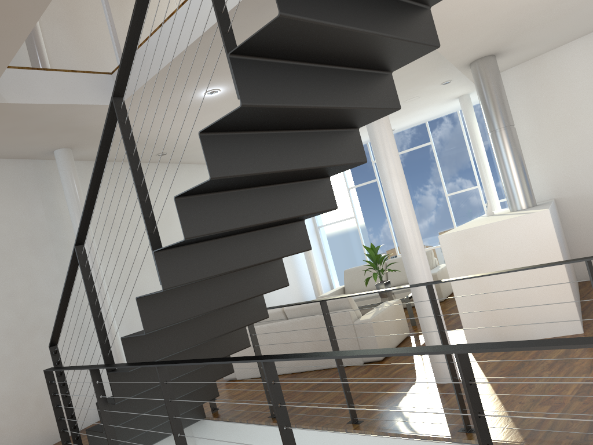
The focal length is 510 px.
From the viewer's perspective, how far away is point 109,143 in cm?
229

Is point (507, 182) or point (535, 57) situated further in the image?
point (535, 57)

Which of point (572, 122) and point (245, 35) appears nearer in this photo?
point (245, 35)

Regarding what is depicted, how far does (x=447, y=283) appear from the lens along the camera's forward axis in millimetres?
6147

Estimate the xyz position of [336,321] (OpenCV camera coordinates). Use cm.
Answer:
(32, 69, 412)

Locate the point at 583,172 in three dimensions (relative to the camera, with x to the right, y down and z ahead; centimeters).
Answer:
(268, -59, 480)

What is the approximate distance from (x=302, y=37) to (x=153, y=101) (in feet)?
8.67

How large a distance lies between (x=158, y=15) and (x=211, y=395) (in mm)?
2613

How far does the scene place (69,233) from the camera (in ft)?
15.6

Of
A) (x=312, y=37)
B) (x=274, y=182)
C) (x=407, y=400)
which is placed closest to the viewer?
(x=312, y=37)

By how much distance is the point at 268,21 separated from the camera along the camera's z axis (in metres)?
3.13

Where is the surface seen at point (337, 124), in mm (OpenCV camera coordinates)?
(176, -480, 2219)

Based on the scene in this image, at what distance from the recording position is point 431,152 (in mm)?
8070

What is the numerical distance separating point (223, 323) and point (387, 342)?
1.74 meters

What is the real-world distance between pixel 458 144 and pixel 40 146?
19.3 feet

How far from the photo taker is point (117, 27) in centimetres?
384

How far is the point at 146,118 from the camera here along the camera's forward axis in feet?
14.2

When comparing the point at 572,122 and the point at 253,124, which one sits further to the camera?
the point at 572,122

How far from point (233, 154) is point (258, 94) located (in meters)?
0.28

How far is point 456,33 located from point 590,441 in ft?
9.08

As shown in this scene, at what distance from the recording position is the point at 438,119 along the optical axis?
7.97 meters

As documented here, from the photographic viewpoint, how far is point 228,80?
394 cm

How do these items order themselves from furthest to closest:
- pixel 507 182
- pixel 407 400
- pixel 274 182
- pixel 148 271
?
pixel 148 271, pixel 507 182, pixel 407 400, pixel 274 182
